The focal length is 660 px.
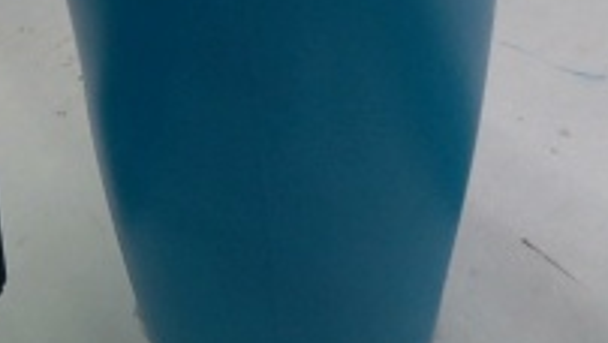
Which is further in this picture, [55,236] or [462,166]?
[55,236]

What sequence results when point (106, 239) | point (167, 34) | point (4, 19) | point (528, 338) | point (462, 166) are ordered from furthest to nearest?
point (4, 19), point (106, 239), point (528, 338), point (462, 166), point (167, 34)

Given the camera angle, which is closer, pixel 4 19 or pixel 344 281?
pixel 344 281

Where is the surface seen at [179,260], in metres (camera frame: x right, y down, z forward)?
(-0.014, 0.009, 0.071)

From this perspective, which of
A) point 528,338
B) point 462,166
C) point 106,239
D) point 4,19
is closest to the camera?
point 462,166

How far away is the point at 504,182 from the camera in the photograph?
0.186 meters

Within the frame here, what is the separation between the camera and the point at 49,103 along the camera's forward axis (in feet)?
0.711

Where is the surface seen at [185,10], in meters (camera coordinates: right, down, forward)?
(-0.009, -0.013, 0.050)

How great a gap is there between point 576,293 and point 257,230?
121 mm

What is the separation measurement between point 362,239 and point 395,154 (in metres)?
0.010

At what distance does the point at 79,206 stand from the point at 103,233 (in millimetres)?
13

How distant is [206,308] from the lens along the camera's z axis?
2.94 inches

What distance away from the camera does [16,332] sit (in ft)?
0.526

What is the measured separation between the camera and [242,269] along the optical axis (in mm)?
69

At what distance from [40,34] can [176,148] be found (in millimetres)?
212

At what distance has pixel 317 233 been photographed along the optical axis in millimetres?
66

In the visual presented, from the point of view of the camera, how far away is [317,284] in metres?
0.071

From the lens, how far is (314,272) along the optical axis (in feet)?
0.227

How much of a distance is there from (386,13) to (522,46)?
18.7cm

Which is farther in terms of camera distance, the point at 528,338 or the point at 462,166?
the point at 528,338

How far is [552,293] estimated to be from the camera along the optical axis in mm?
163

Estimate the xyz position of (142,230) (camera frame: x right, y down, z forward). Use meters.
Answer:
(-0.018, 0.006, 0.071)

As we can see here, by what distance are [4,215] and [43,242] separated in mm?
18
